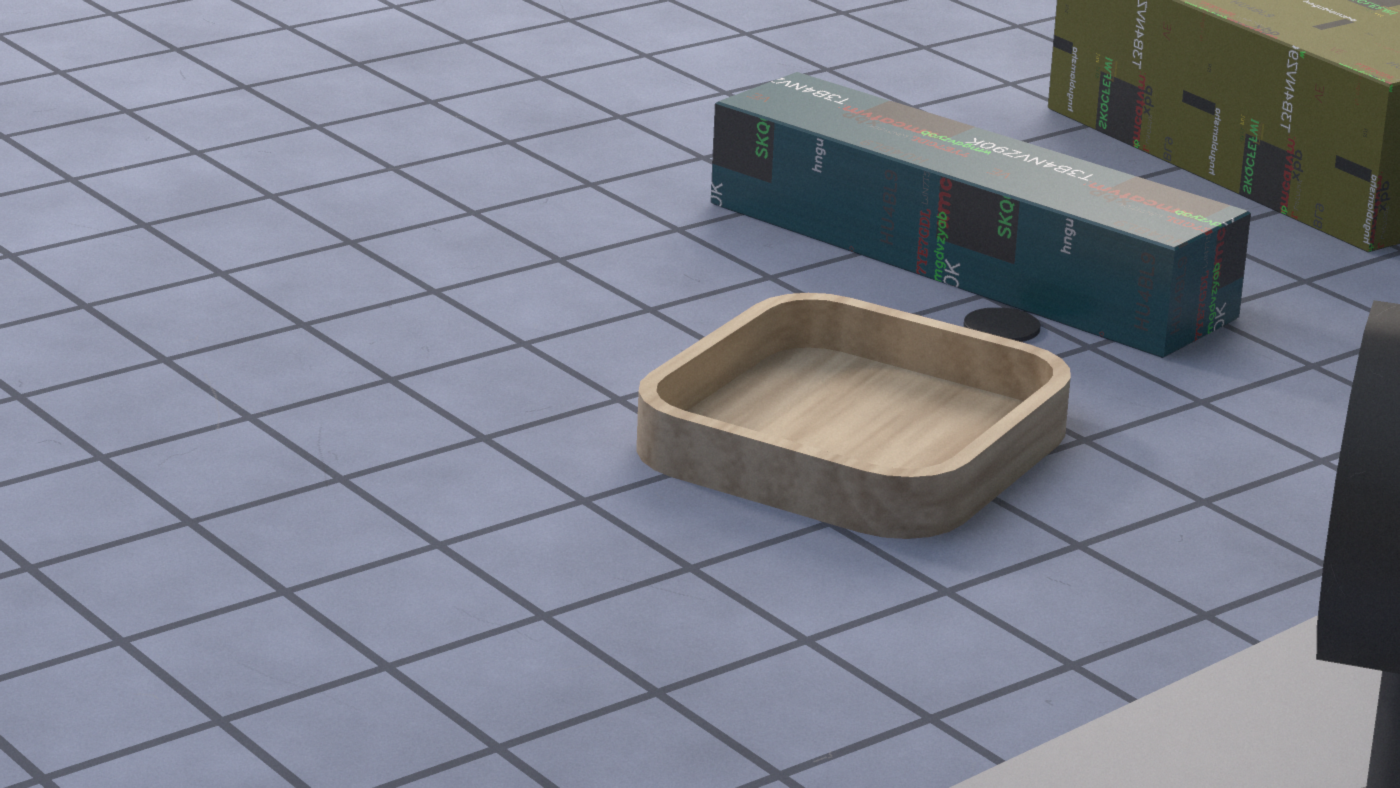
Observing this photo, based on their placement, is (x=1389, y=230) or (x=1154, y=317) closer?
(x=1154, y=317)

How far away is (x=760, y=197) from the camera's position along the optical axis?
1.19m

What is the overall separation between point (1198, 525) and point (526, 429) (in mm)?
199

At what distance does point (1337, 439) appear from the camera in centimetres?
105.1

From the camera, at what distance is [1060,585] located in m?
0.96

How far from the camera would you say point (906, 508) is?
0.98 m

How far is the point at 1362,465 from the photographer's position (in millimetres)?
693

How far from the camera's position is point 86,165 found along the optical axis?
121.7cm

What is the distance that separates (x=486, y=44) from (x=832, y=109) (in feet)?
0.69

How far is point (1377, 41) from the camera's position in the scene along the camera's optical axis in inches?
47.44

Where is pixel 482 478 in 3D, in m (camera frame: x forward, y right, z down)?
(1.004, -0.062, 0.024)

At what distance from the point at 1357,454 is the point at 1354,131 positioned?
50.7 centimetres

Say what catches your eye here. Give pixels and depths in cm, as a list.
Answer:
- coin (1004,323): 111.7 cm

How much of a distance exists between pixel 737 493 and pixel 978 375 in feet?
0.34

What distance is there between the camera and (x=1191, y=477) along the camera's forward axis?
3.357 feet

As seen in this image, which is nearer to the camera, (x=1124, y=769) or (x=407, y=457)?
(x=1124, y=769)

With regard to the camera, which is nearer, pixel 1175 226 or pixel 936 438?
pixel 936 438

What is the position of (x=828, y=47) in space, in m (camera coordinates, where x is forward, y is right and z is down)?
(1.364, 0.050, -0.135)
